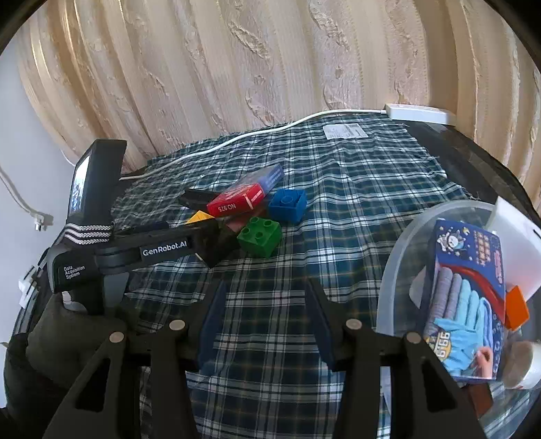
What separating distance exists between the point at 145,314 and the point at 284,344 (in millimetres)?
147

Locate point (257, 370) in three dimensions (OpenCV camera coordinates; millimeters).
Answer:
(-9, 108, 123)

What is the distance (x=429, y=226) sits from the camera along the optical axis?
14.1cm

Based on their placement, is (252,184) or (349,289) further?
(252,184)

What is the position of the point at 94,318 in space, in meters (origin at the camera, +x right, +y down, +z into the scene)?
(-0.137, 0.075, 0.108)

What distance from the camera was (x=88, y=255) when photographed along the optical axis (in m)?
0.098

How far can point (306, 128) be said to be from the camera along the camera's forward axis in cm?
42.0

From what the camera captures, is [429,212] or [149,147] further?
[149,147]

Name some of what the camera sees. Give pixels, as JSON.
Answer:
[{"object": "blue illustrated box", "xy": [466, 298]}, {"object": "orange block", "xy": [518, 305]}, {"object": "clear plastic tub", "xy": [400, 256]}]

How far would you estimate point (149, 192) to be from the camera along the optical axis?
391 millimetres

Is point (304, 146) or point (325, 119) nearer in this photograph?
point (304, 146)

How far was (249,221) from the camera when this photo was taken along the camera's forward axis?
0.705ft

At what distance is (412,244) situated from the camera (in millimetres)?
138

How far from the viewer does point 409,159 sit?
25.9cm

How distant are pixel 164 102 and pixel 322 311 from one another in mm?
544

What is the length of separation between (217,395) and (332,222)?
0.614 ft

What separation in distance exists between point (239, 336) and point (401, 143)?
366 millimetres

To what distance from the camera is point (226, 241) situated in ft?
0.677
